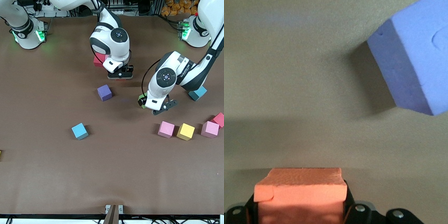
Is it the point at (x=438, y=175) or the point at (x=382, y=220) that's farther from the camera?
the point at (x=438, y=175)

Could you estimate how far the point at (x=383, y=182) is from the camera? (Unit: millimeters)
181 millimeters

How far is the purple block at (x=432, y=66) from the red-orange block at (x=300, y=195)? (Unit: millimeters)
103 millimeters

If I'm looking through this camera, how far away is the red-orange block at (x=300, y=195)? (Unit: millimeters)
119 millimeters

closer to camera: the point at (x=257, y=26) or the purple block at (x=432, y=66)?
the purple block at (x=432, y=66)

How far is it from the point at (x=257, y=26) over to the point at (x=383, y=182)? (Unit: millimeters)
168 millimeters

